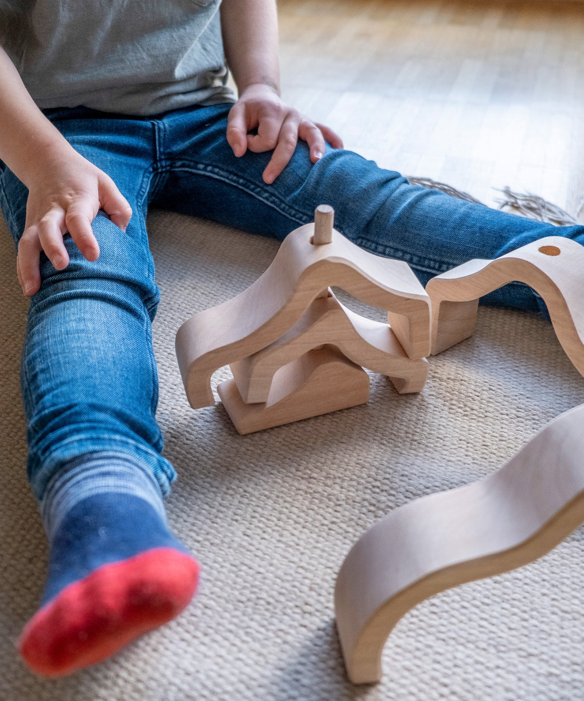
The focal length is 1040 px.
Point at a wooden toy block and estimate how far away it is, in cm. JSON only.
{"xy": [295, 298], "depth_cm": 77.2}
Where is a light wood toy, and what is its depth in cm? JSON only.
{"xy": [308, 333], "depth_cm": 81.0}
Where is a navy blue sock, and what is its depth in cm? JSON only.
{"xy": [105, 565], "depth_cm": 63.9}
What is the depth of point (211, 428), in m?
0.872
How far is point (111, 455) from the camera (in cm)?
71.0
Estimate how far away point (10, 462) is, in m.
0.839
